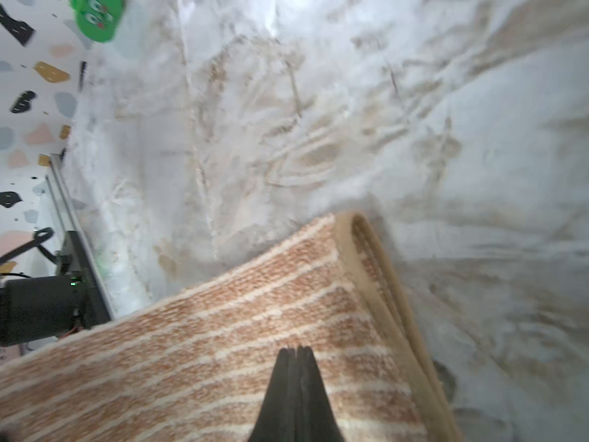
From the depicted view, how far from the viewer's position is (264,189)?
15.2 cm

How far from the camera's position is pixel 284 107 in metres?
0.147

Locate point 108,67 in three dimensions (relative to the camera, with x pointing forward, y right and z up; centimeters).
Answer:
(31.8, -23.9, 18.4)

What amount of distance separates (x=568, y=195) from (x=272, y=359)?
0.442 ft

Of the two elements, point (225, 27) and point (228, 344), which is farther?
point (225, 27)

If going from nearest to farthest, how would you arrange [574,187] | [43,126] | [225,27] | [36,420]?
[574,187], [36,420], [225,27], [43,126]

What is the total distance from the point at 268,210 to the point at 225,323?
6.5 centimetres

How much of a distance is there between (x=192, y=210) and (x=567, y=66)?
8.14 inches

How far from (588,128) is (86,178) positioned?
462mm

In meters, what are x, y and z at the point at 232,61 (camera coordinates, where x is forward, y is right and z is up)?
(0.177, -0.045, 0.107)

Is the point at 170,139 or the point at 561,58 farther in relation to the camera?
the point at 170,139

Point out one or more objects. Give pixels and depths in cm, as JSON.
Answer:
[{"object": "cloth", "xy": [216, 344], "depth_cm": 14.5}]

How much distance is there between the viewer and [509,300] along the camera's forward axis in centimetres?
8.4

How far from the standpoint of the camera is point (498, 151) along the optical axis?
0.088 m

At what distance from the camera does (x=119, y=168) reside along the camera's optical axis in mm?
279

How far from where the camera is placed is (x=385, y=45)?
114mm

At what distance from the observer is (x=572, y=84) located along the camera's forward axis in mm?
78

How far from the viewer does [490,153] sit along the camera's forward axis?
90mm
